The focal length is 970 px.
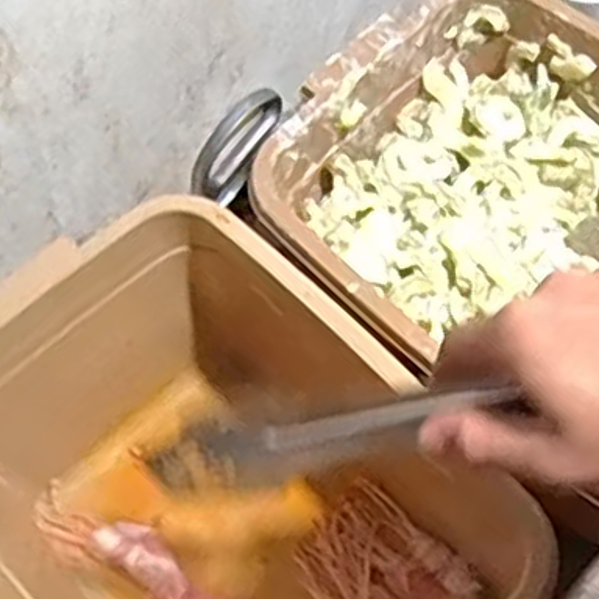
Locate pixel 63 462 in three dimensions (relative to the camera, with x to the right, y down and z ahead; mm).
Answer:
(-166, 116, 707)

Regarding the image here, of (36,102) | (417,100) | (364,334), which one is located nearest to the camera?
(364,334)

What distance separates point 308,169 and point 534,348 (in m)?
0.321

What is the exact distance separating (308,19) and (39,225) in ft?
0.827

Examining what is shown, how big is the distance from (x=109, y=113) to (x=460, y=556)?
1.209ft

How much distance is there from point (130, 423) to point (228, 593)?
0.489ft

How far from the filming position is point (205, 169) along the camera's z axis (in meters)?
0.739

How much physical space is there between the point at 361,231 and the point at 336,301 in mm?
81

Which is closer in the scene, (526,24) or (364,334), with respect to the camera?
(364,334)

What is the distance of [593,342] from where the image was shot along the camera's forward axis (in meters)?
0.322

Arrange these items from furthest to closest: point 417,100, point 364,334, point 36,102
1. point 417,100
2. point 36,102
3. point 364,334

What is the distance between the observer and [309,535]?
0.670 meters

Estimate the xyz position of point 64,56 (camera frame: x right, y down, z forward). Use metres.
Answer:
(-0.136, -0.141, 0.586)

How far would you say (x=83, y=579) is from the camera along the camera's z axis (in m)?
0.679

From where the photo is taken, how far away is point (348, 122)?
2.046 feet

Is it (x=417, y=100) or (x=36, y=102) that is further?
(x=417, y=100)

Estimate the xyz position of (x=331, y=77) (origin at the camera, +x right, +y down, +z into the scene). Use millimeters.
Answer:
(21, -140, 614)

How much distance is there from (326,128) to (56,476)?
311 mm

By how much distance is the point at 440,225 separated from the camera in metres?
0.634

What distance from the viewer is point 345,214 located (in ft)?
2.060

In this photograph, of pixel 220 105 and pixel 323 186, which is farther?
pixel 220 105

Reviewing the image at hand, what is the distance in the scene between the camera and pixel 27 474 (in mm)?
692

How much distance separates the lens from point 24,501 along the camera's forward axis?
2.245 ft
